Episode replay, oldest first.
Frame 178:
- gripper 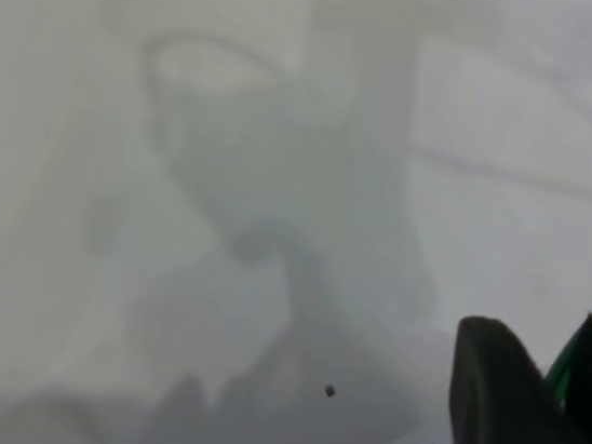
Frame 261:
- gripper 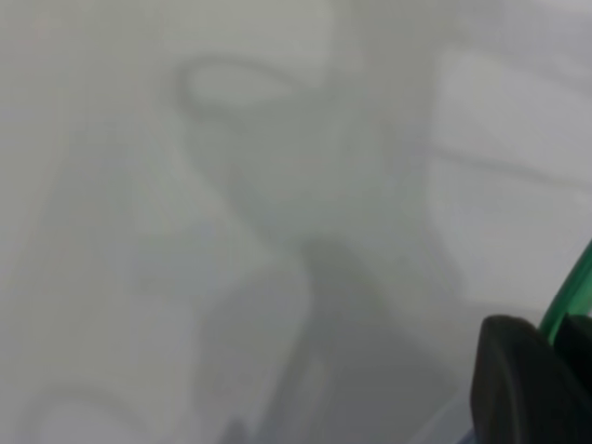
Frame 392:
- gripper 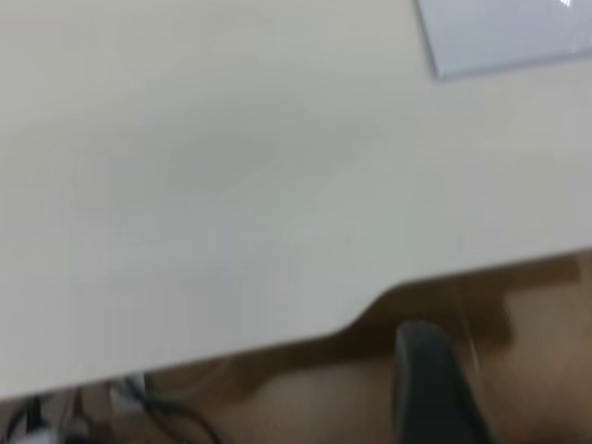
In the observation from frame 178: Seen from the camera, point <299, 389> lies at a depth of 11.0 inches.
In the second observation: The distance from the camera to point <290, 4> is 15.0 inches.
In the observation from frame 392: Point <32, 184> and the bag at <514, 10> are 15.0 inches apart.
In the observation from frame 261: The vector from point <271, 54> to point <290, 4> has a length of 1.5 inches.
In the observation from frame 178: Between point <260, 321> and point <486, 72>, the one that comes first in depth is point <260, 321>.
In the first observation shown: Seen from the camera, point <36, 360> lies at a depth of 9.6 inches.
